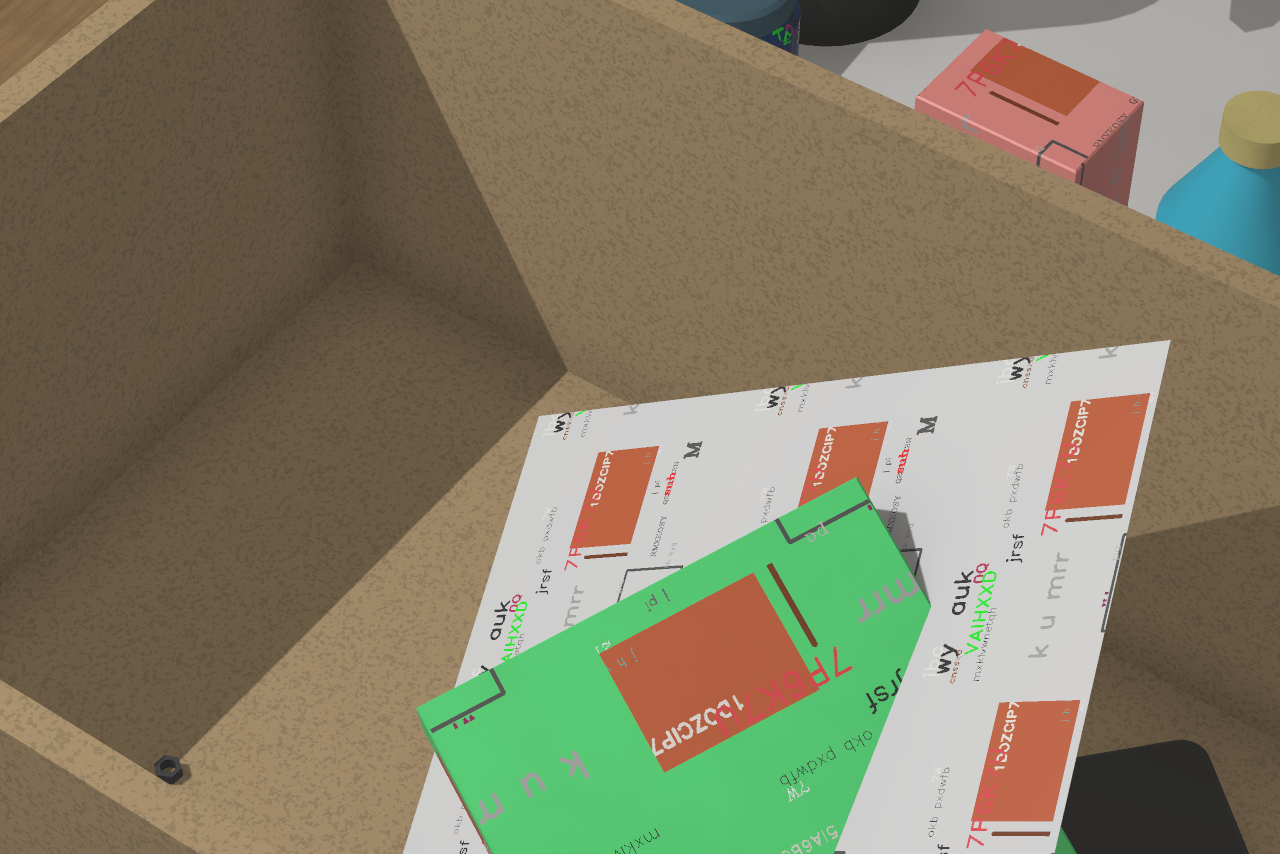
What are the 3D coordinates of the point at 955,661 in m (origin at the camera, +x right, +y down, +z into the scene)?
(0.104, 0.078, 1.052)

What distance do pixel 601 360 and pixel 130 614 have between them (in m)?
0.226

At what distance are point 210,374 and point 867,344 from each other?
11.59 inches

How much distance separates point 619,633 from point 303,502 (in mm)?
284

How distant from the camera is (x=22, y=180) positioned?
46.34 inches

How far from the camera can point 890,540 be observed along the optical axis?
1078 millimetres

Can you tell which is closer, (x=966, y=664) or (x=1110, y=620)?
(x=966, y=664)

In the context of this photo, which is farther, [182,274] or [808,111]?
[182,274]

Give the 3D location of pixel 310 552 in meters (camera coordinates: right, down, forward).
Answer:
(-0.134, 0.051, 1.298)

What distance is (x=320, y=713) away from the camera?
1.242 m

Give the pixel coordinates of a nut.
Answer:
(168, 764)

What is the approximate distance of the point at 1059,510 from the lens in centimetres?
105.4

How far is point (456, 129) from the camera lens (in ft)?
4.288

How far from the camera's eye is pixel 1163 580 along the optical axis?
1216 mm

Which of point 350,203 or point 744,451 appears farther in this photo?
point 350,203

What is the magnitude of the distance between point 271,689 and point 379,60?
263mm

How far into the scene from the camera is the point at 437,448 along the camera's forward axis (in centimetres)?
133.7

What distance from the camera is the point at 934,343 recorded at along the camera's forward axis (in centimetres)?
121.0
